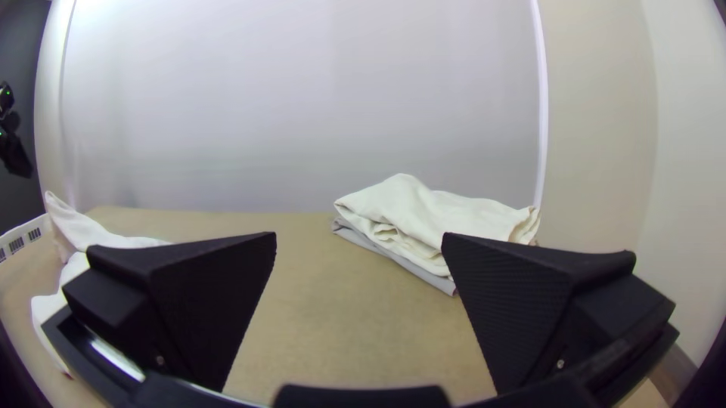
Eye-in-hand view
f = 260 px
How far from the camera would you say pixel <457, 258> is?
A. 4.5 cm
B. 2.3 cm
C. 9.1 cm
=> C. 9.1 cm
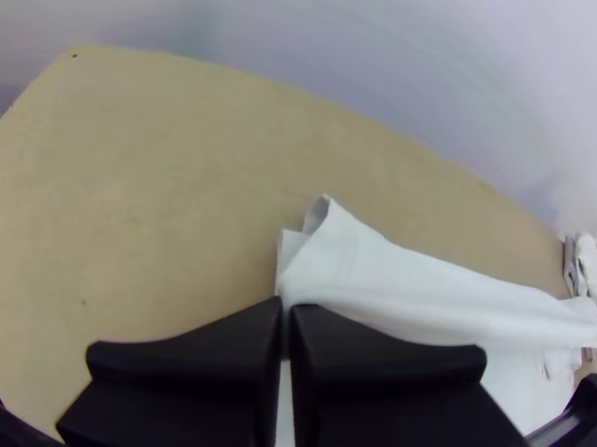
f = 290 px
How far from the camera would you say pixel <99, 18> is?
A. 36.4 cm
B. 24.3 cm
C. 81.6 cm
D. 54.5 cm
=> B. 24.3 cm
